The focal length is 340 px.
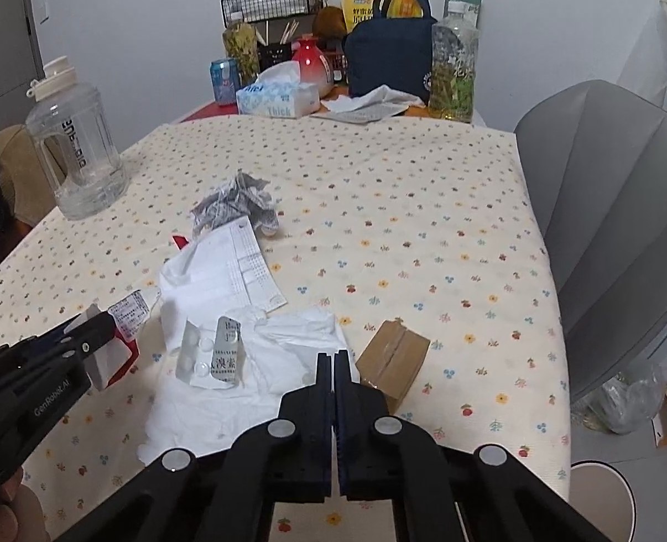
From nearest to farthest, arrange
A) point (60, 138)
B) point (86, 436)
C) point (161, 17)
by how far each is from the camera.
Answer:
point (86, 436) < point (60, 138) < point (161, 17)

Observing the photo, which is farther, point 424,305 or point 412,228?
point 412,228

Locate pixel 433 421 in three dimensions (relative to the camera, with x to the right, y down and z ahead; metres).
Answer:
(0.060, 0.089, 0.182)

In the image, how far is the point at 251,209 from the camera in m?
0.284

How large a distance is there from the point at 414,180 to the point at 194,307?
0.925 feet

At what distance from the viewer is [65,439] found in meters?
0.163

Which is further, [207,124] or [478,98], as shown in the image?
[478,98]

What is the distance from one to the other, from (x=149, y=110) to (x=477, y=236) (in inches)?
52.61

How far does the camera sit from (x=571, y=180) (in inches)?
20.34

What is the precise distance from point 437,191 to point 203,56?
1024 mm

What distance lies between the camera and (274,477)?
0.065 m

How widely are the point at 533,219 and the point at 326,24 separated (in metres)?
0.792

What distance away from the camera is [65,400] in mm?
105

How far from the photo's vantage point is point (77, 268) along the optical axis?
0.299 m

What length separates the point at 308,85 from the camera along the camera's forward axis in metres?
0.560

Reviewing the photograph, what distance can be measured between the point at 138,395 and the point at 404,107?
24.85 inches

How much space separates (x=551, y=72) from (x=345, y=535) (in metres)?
1.137

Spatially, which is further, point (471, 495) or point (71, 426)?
point (71, 426)

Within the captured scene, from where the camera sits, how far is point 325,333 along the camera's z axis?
0.684 ft

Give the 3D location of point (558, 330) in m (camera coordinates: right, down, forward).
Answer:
(0.177, 0.046, 0.222)

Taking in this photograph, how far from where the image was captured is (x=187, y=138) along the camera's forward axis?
0.556m

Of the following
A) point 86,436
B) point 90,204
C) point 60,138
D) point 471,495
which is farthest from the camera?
point 90,204

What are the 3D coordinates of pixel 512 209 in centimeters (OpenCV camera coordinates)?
(20.3, -7.0, 34.2)
